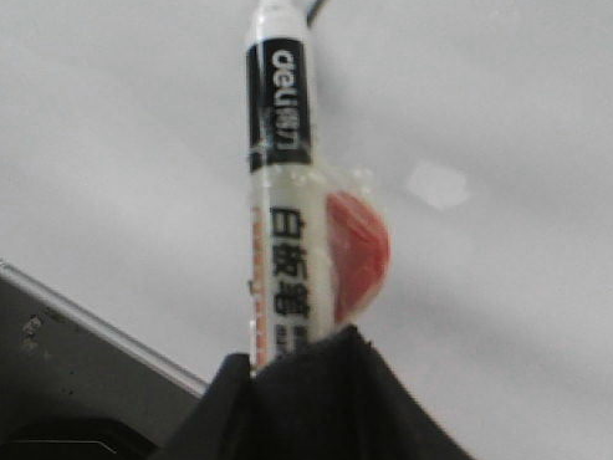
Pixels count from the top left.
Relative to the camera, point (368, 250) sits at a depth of 0.150 metres.
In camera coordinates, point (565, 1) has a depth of 0.180 metres.
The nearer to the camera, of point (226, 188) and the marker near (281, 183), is the marker near (281, 183).
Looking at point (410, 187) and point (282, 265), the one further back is point (410, 187).
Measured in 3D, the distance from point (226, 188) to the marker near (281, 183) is 0.149 metres.
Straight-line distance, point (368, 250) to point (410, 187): 0.079 metres.
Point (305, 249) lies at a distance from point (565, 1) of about 0.123 metres.
